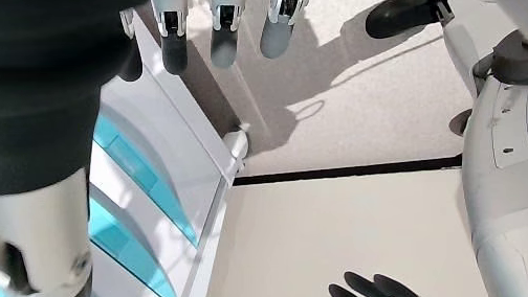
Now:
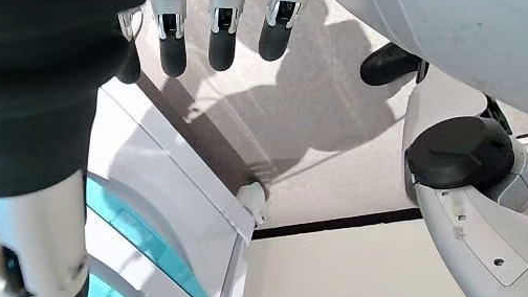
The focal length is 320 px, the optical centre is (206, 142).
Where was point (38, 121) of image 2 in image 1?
on the gripper
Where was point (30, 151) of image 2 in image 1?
on the gripper
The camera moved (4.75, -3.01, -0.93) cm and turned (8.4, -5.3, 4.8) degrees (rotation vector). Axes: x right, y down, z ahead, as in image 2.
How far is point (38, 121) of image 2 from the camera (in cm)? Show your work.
In image 1: it moves with the camera, so can't triangulate
Depth ≈ 5.1 cm
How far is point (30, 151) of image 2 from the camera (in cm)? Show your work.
In image 1: it moves with the camera, so can't triangulate
Depth ≈ 5.2 cm
